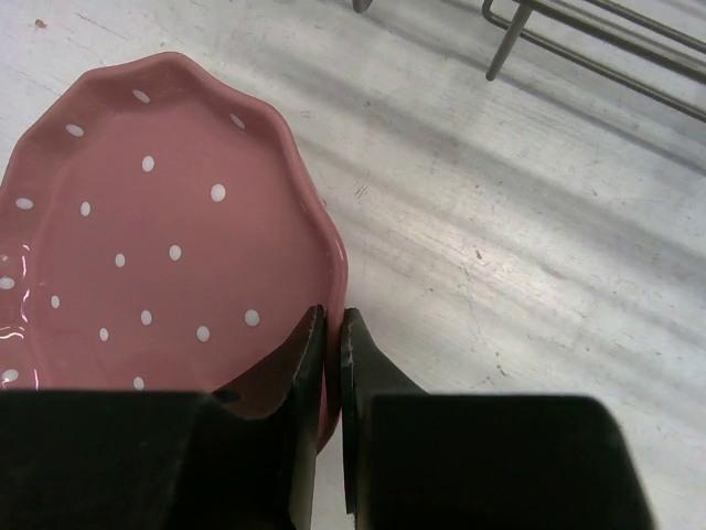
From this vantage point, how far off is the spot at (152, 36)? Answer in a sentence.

From the lens, the spot at (152, 36) is about 22.8 cm away.

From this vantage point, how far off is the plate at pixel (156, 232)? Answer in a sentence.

From the lens, the plate at pixel (156, 232) is about 18.4 cm away.

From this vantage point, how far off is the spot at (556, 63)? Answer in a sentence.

From the lens, the spot at (556, 63) is about 21.2 cm away.

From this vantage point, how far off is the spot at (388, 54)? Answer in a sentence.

From the lens, the spot at (388, 54) is about 21.9 cm away.

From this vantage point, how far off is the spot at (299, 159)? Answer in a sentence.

From the lens, the spot at (299, 159) is about 15.4 cm away.

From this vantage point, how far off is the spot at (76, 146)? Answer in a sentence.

From the lens, the spot at (76, 146) is about 19.5 cm away.

